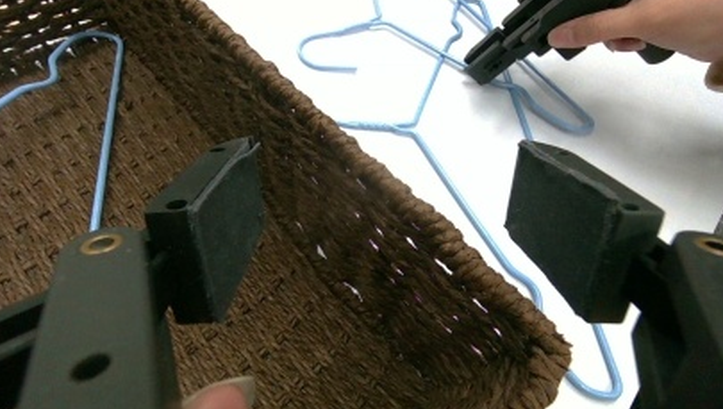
> Between the surface at (240, 225) and the surface at (427, 174), which is further from where the shot was taken?
The surface at (427, 174)
> Between the surface at (320, 281) and the surface at (397, 33), what's the distance in mm?
Around 267 mm
> Report the point-to-point distance between the surface at (122, 249) and the surface at (427, 174). (in mm)
Around 241 mm
